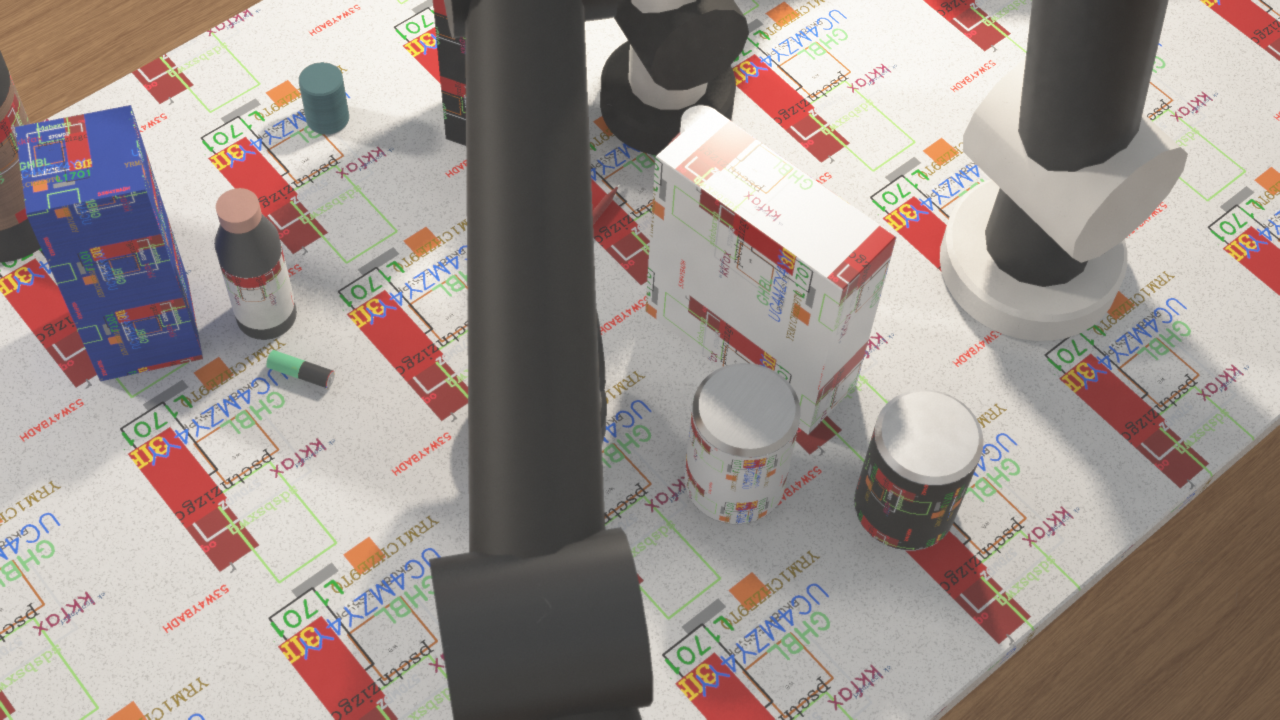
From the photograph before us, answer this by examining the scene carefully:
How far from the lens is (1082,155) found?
1.20 m

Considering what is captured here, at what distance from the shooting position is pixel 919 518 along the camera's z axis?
121.9 centimetres

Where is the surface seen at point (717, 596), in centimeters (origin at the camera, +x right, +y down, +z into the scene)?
(5.5, 16.7, 124.3)

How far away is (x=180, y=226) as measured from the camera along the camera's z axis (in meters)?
1.39

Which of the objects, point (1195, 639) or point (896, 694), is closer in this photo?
point (896, 694)

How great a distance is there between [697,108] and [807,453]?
268 mm

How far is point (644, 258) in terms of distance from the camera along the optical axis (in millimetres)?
1393

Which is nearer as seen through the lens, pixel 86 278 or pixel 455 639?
pixel 455 639

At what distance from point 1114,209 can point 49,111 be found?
1.58 meters

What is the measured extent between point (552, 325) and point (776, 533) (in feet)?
1.73

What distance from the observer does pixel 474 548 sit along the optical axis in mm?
754

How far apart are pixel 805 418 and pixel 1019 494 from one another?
0.546 ft

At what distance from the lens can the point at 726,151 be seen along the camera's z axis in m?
1.21

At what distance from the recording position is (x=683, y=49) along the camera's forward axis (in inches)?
52.90

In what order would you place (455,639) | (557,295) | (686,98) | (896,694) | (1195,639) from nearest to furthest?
1. (455,639)
2. (557,295)
3. (896,694)
4. (686,98)
5. (1195,639)

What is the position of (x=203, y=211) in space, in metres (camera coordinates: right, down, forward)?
(-0.348, -0.118, 1.403)

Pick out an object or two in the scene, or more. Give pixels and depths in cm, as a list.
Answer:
- box (108,241): 118.3 cm
- bottle (253,267): 126.1 cm

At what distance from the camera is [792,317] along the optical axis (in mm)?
1217
